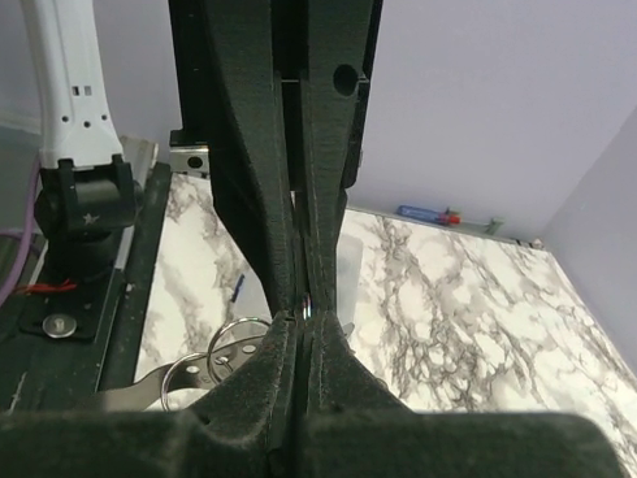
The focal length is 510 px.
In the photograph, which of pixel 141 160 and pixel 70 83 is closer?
pixel 70 83

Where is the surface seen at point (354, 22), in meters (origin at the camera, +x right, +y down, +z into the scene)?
(0.011, -0.065, 0.155)

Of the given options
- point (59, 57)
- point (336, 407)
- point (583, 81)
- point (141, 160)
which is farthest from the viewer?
point (583, 81)

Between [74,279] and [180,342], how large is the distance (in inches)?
5.20

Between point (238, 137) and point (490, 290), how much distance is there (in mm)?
720

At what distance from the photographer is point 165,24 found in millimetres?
698

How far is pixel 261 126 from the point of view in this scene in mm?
155

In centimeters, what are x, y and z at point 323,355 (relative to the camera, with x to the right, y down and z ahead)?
(0.1, 2.4, 10.3)

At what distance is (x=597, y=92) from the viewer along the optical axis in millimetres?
826

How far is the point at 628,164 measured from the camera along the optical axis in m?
0.844

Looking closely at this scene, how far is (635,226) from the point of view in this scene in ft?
2.662

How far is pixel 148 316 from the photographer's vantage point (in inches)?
21.90

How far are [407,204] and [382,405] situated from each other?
876 millimetres

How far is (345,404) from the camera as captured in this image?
0.256 ft

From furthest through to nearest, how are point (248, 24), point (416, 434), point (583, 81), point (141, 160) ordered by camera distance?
point (583, 81) → point (141, 160) → point (248, 24) → point (416, 434)

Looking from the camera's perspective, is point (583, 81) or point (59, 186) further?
point (583, 81)

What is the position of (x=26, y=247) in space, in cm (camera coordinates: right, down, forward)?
(-25.2, 0.7, 44.4)

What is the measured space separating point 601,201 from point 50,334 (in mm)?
872

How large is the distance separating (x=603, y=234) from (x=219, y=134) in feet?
2.843

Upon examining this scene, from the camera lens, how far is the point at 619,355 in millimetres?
779

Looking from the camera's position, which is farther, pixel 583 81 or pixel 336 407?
pixel 583 81

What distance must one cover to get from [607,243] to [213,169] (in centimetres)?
85.0

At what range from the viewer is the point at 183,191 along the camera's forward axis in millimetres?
744
